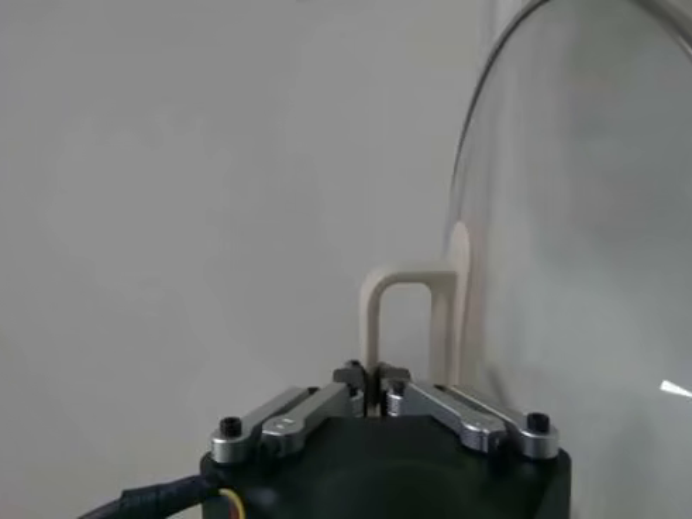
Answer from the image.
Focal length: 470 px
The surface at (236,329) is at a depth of 59 centimeters.
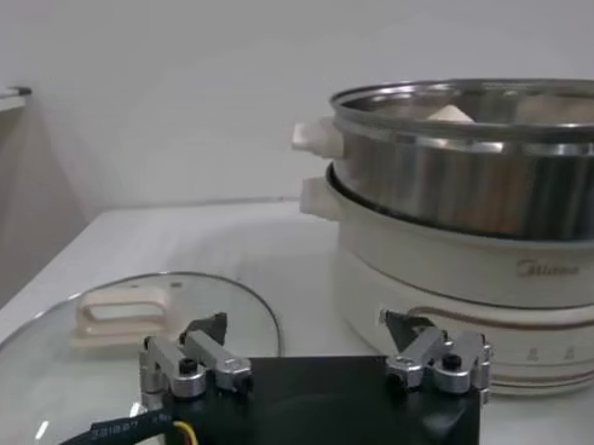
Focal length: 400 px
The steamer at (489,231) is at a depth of 27 centimeters.
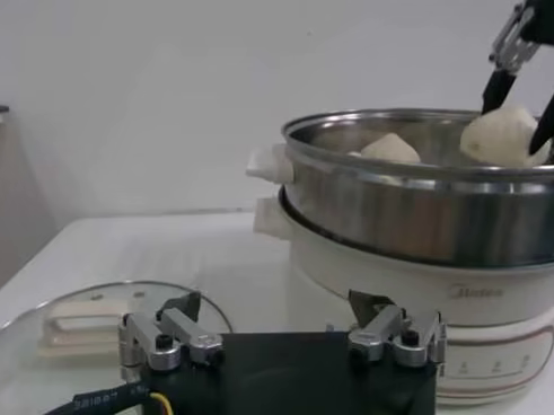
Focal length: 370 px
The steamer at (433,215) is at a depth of 27 centimeters.
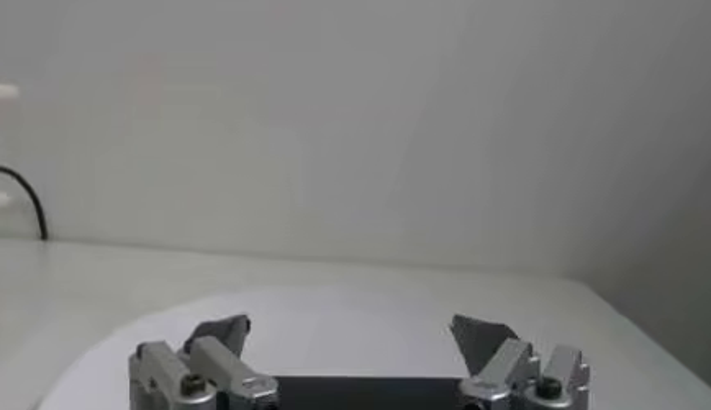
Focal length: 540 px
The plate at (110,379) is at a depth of 31 centimeters.
